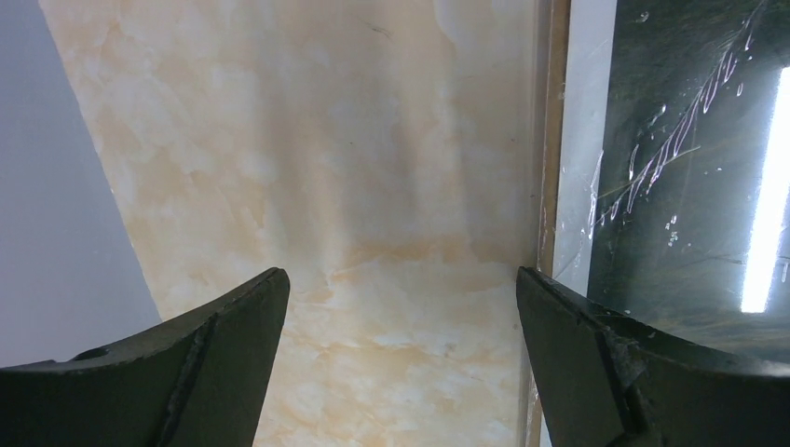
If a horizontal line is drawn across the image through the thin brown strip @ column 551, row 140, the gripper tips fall below it.
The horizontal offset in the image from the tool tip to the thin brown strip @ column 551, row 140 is 49 millimeters right.
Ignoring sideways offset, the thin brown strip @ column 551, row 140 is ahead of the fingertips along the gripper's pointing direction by 24 millimeters.
